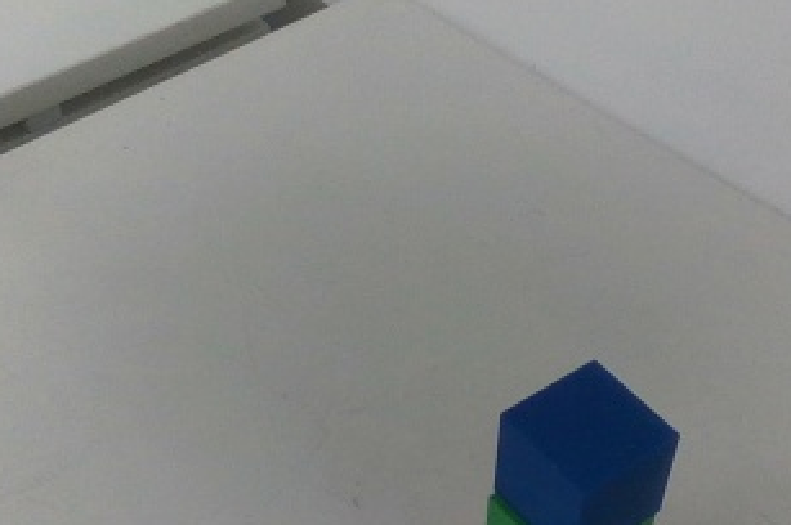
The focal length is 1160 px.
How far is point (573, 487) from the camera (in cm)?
42.2
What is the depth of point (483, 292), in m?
0.702
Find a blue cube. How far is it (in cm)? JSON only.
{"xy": [588, 446], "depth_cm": 43.3}
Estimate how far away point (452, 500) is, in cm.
60.3
